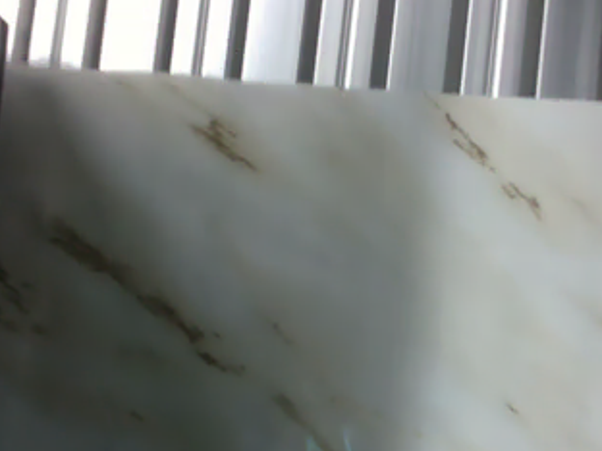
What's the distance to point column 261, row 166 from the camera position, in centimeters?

47.7cm

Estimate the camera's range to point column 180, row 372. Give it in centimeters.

46.6cm

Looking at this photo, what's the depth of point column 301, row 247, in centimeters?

47.1cm

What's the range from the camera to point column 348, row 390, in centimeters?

45.9cm

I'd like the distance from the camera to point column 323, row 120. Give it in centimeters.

47.8cm

